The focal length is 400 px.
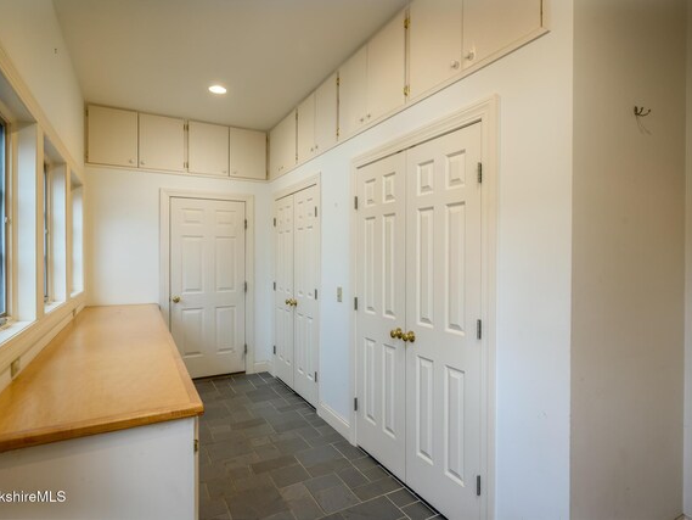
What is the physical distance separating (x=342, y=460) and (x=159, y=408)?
1645mm

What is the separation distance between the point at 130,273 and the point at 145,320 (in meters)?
1.14

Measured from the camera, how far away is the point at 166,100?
387cm

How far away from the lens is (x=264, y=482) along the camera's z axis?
8.17 feet

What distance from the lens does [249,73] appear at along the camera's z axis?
328 cm

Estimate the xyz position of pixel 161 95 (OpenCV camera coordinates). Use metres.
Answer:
(-1.71, -1.52, 3.75)

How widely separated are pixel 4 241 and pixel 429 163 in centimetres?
203

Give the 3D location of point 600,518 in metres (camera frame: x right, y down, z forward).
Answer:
(1.03, 1.05, 1.57)

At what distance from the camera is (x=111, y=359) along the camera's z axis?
215 cm

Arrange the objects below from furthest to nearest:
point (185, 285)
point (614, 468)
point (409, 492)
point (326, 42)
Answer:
1. point (185, 285)
2. point (326, 42)
3. point (409, 492)
4. point (614, 468)

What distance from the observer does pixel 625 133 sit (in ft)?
5.41

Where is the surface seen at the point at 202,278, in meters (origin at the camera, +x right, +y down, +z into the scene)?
(-1.61, 0.21, 4.54)

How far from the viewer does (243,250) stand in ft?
15.5

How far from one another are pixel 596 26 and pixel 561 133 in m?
0.47

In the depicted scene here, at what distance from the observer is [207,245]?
15.0 ft

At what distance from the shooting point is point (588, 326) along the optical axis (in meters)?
1.52

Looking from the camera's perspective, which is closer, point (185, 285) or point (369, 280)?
point (369, 280)

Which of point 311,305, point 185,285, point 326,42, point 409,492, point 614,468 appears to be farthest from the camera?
point 185,285

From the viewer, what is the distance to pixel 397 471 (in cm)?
246

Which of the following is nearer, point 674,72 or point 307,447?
point 674,72

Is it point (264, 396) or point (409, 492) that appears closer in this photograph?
point (409, 492)

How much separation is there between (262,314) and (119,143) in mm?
2347

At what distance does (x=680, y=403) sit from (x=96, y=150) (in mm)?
4972
